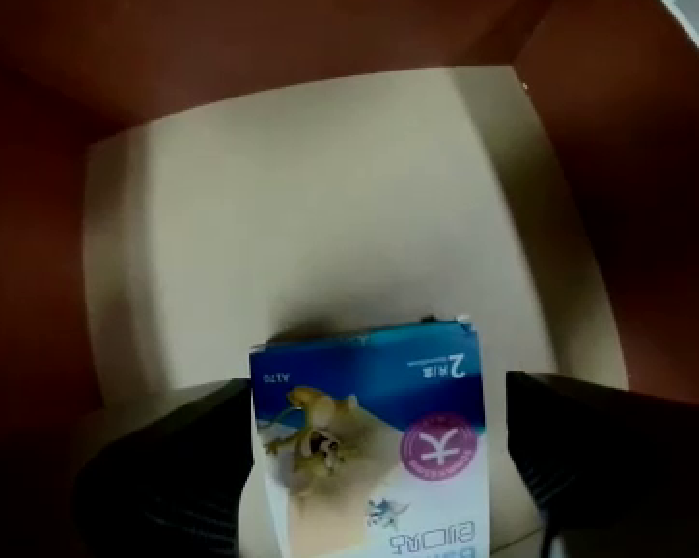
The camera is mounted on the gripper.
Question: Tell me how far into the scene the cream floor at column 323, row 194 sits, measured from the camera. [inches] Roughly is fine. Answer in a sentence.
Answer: In camera coordinates, the cream floor at column 323, row 194 has a depth of 6 in.

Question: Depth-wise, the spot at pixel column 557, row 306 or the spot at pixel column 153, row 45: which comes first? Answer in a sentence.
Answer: Comparing the spot at pixel column 557, row 306 and the spot at pixel column 153, row 45, the smaller distance from the camera belongs to the spot at pixel column 153, row 45.

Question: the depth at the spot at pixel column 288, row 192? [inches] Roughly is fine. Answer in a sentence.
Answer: The spot at pixel column 288, row 192 is at a depth of 6 in.

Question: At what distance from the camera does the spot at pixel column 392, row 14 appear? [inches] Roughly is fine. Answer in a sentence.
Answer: The spot at pixel column 392, row 14 appears at a camera distance of 4 in.

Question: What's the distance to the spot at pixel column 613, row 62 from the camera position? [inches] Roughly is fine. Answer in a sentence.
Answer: In camera coordinates, the spot at pixel column 613, row 62 has a depth of 3 in.

